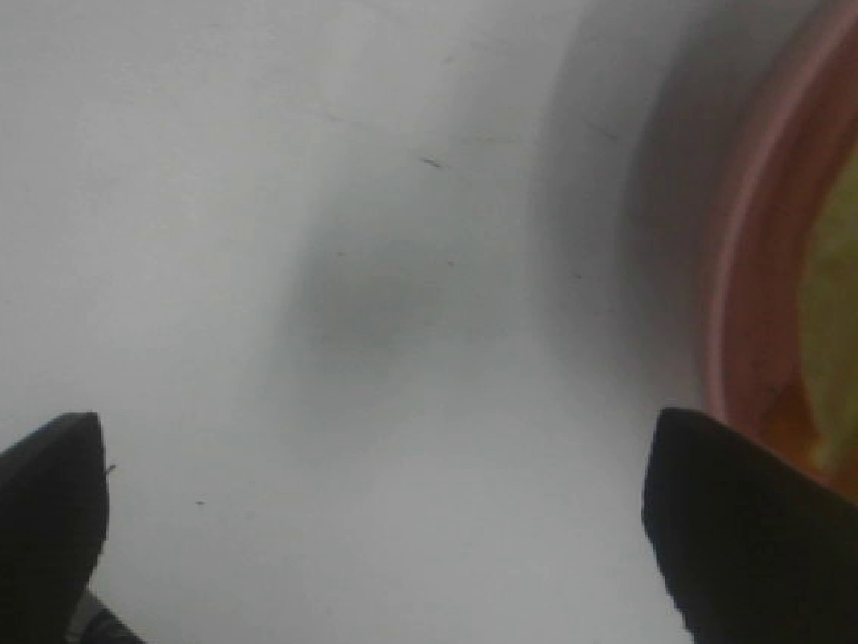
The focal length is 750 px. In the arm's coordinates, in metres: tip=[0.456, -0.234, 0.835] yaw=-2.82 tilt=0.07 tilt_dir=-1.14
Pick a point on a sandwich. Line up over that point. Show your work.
Sandwich: at (831, 291)
Where the gripper would land: (371, 297)
Error right in the image ≈ 0.106 m
Error up in the image ≈ 0.011 m
Image right, in the arm's axes = (cos(yaw), sin(yaw)) = (cos(-2.82), sin(-2.82)) = (-0.949, -0.316)
Image up, in the arm's axes = (-sin(yaw), cos(yaw)) = (0.316, -0.949)
Move = error right × image right + error up × image up = 0.106 × (-0.949, -0.316) + 0.011 × (0.316, -0.949) = (-0.097, -0.044) m
Target = tip + move = (0.456, -0.234) + (-0.097, -0.044) = (0.359, -0.278) m
Distance to move = √((-0.097)² + (-0.044)²) = 0.107 m
Lined up before the move (within 0.02 m)? 0.107 ≥ 0.02, so no
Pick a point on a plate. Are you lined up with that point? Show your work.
Plate: at (738, 285)
Where the gripper would land: (371, 297)
Error right in the image ≈ 0.089 m
Error up in the image ≈ 0.010 m
Image right, in the arm's axes = (cos(yaw), sin(yaw)) = (cos(-2.82), sin(-2.82)) = (-0.949, -0.316)
Image up, in the arm's axes = (-sin(yaw), cos(yaw)) = (0.316, -0.949)
Move = error right × image right + error up × image up = 0.089 × (-0.949, -0.316) + 0.010 × (0.316, -0.949) = (-0.081, -0.038) m
Target = tip + move = (0.456, -0.234) + (-0.081, -0.038) = (0.375, -0.272) m
Distance to move = √((-0.081)² + (-0.038)²) = 0.089 m
Lined up (within 0.02 m)? 0.089 ≥ 0.02, so no
